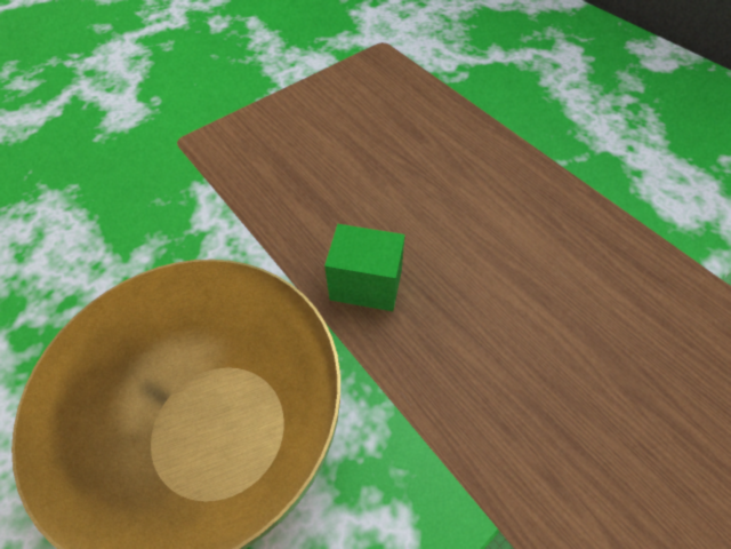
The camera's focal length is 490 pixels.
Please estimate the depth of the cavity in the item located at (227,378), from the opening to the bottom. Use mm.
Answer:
77 mm.
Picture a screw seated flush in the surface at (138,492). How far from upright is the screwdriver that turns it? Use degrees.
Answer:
45°.
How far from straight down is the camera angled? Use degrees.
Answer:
33°.
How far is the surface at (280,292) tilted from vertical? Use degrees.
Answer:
8°.
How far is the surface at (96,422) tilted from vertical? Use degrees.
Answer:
35°.
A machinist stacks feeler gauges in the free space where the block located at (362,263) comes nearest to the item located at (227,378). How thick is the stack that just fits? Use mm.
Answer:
41 mm.
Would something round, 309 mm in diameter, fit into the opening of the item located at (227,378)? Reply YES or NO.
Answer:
NO.
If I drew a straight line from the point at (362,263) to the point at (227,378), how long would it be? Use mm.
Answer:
127 mm.
